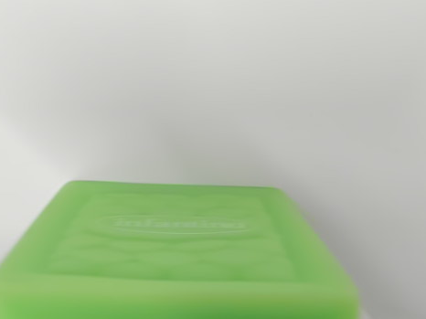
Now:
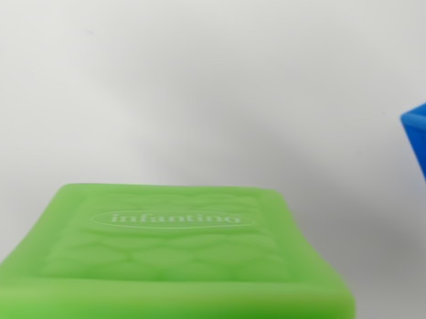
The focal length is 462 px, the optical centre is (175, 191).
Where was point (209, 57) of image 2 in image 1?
[385, 69]
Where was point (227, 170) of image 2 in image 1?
[368, 277]
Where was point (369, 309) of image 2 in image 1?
out of view
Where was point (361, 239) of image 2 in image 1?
out of view
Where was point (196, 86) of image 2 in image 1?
[347, 120]
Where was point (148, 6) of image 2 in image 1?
out of view
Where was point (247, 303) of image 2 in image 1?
moved
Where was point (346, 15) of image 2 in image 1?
out of view
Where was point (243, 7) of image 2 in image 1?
out of view
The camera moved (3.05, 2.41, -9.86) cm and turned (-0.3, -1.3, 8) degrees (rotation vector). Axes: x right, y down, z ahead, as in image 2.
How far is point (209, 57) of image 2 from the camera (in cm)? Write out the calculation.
Match in image 1: (385, 69)
Lens distortion: small
Without the rotation = (385, 69) rotated by (0.3, 1.3, -8) degrees = (379, 36)
Disparity in x = 379 - 209 = 170 px
Pixels from centre = 379 - 175 = 204 px
Depth = (focal length · move right - pixels from centre · move ahead) / disparity = (462 · 3.05 - 204 · (-9.86)) / 170 = (1409.1 - (-2011.44)) / 170 = 3420.54 / 170 = 20.1 cm
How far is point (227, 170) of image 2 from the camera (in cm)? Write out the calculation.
Match in image 1: (368, 277)
Lens distortion: small
Without the rotation = (368, 277) rotated by (0.3, 1.3, -8) degrees = (390, 247)
Disparity in x = 390 - 227 = 163 px
Pixels from centre = 390 - 175 = 215 px
Depth = (focal length · move right - pixels from centre · move ahead) / disparity = (462 · 3.05 - 215 · (-9.86)) / 163 = (1409.1 - (-2119.9)) / 163 = 3529 / 163 = 21.7 cm
